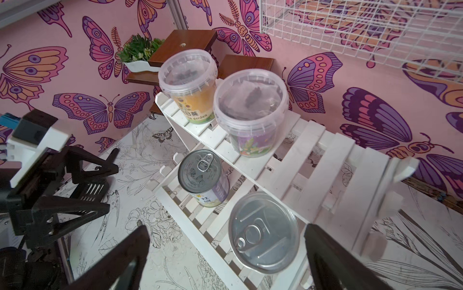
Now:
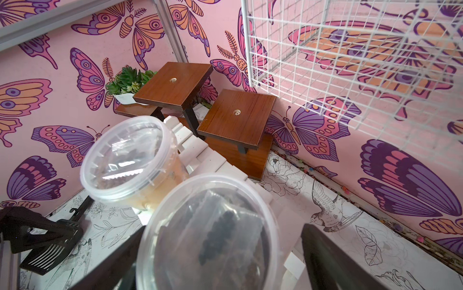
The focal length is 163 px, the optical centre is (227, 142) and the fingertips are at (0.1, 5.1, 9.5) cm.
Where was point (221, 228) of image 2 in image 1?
[254, 94]
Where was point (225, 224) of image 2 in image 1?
[256, 92]
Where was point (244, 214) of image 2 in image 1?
[266, 87]
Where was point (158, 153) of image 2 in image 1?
[209, 68]
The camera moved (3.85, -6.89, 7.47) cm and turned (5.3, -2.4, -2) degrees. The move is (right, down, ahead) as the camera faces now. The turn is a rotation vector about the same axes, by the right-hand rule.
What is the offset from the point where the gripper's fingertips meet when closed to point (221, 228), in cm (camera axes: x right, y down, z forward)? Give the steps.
Same point in image 1: (254, 94)
Lens distortion: small, but non-square pixels can throw off triangulation
Depth ~ 8.2 cm
Right of the camera ~ -0.3 cm
Down from the camera ~ 4.1 cm
Offset = (right, down, depth) - fingertips = (-0.3, 4.1, 8.2) - (0.1, 5.1, 9.5) = (-0.4, -1.0, -1.3) cm
Between the fingers? maybe
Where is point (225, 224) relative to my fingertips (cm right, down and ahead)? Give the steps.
Same point in image 1: (256, 92)
Lens distortion: small, but non-square pixels can throw off triangulation
Depth ~ 8.3 cm
Right of the camera ~ -0.1 cm
Down from the camera ~ 3.9 cm
Offset = (right, down, depth) - fingertips = (-0.1, 3.9, 8.3) - (0.1, 5.1, 9.5) = (-0.2, -1.2, -1.2) cm
Between the fingers? maybe
